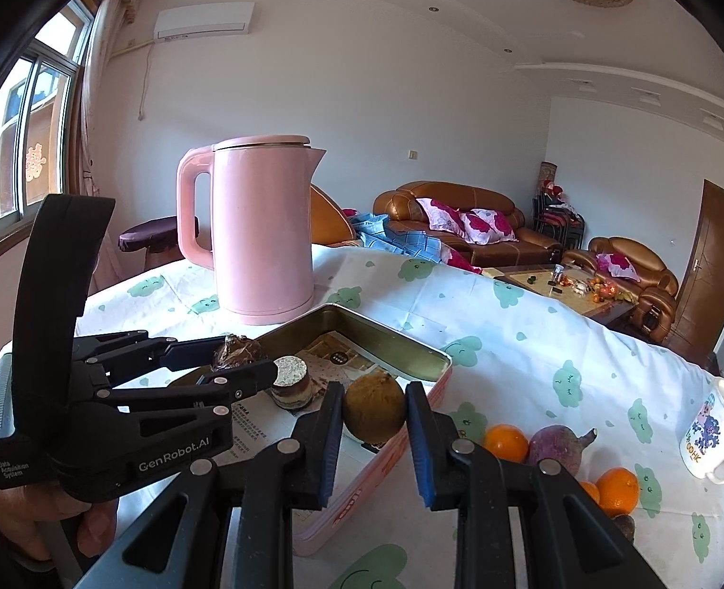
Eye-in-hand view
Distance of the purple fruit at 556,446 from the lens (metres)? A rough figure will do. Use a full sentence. Seen from the camera, the purple fruit at 556,446 lies at a depth of 0.16 m.
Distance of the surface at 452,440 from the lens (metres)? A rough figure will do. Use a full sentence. Seen from the camera, the surface at 452,440 lies at a depth of 0.08 m.
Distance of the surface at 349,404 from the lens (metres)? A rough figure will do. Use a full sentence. Seen from the camera, the surface at 349,404 lies at a depth of 0.10 m.
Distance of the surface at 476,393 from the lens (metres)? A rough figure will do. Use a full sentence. Seen from the camera, the surface at 476,393 lies at a depth of 0.27 m.
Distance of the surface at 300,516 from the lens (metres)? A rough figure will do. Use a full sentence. Seen from the camera, the surface at 300,516 lies at a depth of 0.14 m.
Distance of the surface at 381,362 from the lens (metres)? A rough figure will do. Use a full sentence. Seen from the camera, the surface at 381,362 lies at a depth of 0.30 m.
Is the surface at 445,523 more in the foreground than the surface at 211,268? yep
